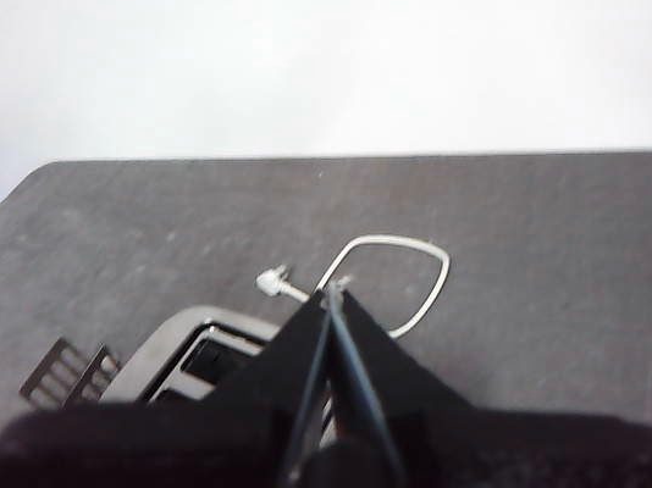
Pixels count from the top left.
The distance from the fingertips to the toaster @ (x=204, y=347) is 39.5 centimeters.
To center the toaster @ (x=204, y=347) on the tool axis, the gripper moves 12.1 centimeters to the left and 23.4 centimeters down.
